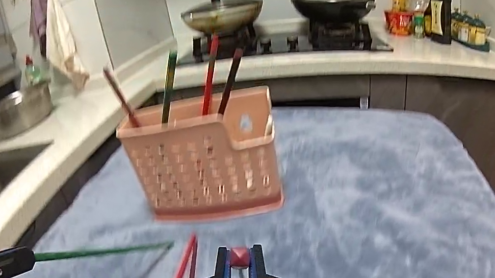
<question>Any idea how wide the basket is in centimetres?</question>
<answer>Close to 17.6 cm.</answer>
